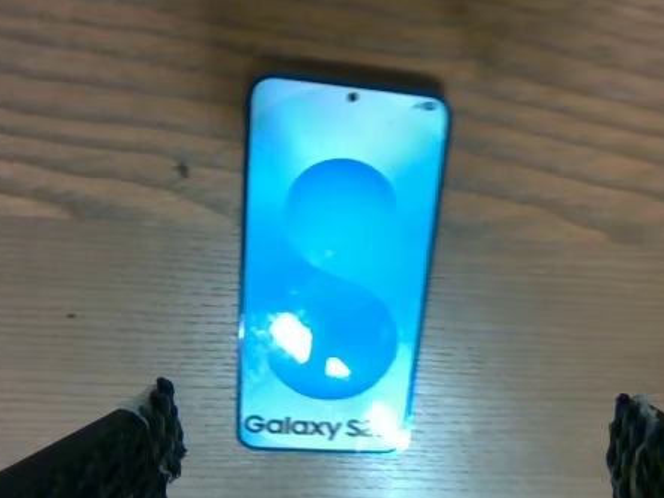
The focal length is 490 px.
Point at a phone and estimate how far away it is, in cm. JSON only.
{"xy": [344, 138], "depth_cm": 17.9}
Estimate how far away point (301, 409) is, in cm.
20.9
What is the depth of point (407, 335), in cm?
20.5
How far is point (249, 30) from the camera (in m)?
0.17
